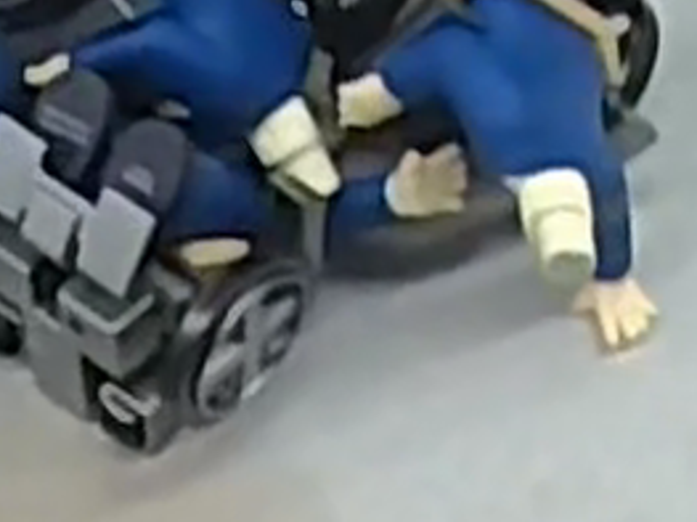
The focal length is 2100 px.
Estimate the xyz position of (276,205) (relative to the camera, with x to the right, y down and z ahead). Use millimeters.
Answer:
(-10, -8, 287)

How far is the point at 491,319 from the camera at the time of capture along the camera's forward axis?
0.306 m

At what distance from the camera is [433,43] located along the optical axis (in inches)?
10.92

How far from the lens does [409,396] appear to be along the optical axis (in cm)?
30.1

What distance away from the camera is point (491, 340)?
0.999 ft

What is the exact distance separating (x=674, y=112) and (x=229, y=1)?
0.076m

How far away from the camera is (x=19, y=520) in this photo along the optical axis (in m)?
0.297

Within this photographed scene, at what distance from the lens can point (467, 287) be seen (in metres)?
0.310

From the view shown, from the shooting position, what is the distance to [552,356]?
30.2cm

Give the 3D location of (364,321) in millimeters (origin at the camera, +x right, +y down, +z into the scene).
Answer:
(2, 9, 308)

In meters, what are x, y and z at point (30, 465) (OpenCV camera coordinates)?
(-0.045, 0.029, 0.301)

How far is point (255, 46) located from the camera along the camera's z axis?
0.952 feet

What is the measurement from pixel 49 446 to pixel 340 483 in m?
0.043

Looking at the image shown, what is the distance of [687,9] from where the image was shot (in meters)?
0.334

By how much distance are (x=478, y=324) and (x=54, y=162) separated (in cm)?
6.8
